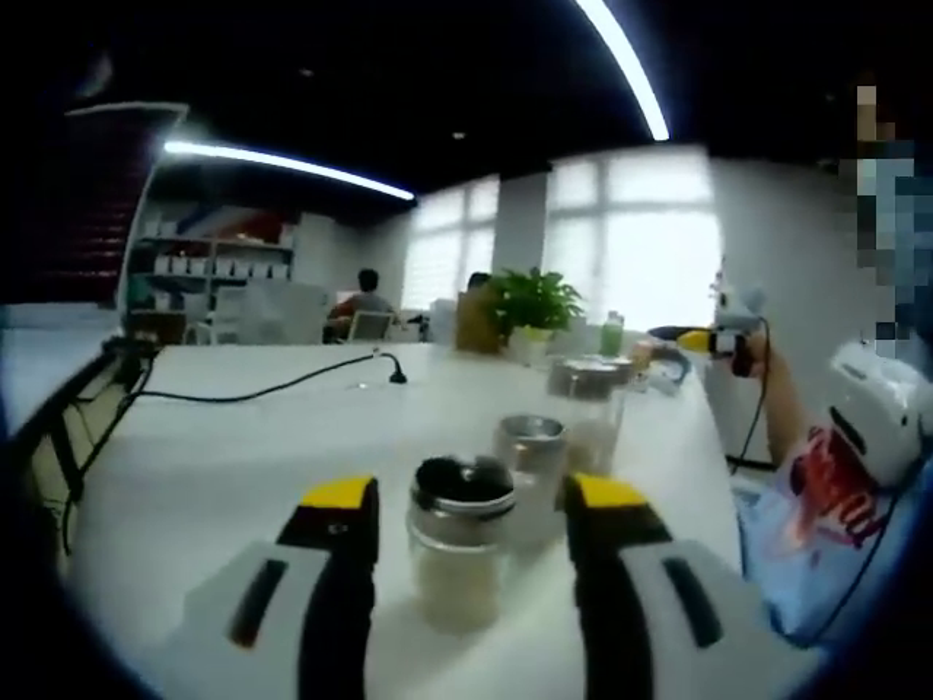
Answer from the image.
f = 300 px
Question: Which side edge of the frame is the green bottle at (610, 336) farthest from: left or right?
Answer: left

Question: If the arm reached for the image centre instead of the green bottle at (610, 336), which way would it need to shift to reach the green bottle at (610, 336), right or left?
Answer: right

